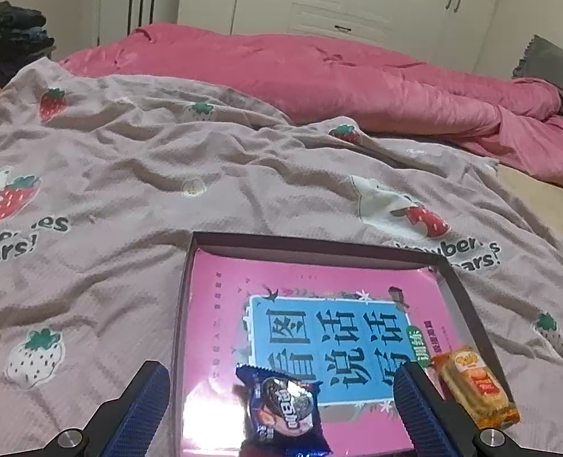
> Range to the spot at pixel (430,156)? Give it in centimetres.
It's roughly 61.9 cm from the lens.
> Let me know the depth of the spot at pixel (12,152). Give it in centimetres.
42.9 cm.
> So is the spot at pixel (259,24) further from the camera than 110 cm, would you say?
yes
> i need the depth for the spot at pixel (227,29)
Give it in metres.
Close to 2.237 m.
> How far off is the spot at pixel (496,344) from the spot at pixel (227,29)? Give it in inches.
It comes to 100.4 in.
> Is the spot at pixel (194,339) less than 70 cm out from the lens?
yes
